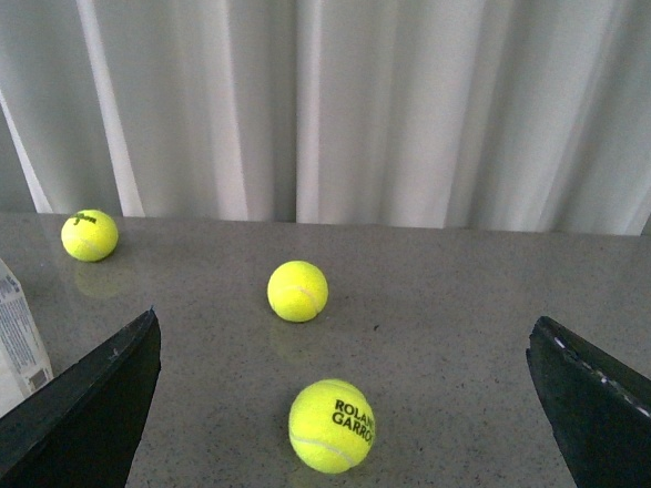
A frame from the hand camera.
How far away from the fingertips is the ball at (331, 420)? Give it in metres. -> 0.258 m
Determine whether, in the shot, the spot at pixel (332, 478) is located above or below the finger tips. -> below
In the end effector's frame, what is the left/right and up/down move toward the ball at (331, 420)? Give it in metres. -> right 0.014 m, down 0.219 m
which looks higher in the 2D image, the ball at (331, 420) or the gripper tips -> the gripper tips
